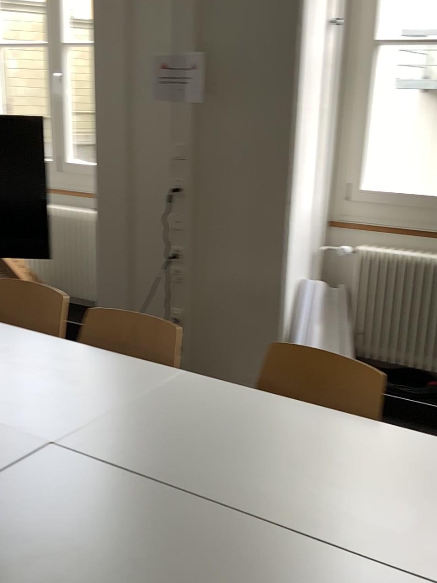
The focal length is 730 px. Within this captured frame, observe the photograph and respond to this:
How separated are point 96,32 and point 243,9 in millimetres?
867

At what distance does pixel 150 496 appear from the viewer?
157 centimetres

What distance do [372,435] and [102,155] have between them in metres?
2.55

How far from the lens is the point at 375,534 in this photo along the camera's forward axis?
4.79 ft

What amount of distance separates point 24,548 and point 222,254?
2.53 metres

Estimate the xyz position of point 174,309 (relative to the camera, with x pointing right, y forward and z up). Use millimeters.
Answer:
(-238, 3920, -97)

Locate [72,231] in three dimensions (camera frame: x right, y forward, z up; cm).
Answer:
(-94, 467, 39)

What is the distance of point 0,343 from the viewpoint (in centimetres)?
246

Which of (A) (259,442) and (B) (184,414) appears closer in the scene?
(A) (259,442)

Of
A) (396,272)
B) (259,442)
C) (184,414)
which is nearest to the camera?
(259,442)

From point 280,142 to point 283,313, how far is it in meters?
0.85

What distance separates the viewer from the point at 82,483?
5.28ft

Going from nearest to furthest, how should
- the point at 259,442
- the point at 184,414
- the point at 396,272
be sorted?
the point at 259,442 < the point at 184,414 < the point at 396,272

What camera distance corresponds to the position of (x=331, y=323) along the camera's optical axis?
12.7ft

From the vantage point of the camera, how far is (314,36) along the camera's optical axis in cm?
359

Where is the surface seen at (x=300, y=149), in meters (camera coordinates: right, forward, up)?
(0.40, 3.56, 0.69)

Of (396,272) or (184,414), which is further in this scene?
(396,272)

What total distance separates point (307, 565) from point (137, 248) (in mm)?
2830

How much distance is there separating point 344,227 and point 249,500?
2.58 metres

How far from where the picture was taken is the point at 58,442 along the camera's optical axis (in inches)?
70.6

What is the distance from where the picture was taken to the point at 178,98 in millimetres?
3567

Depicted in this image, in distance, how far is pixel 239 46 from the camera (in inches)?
138
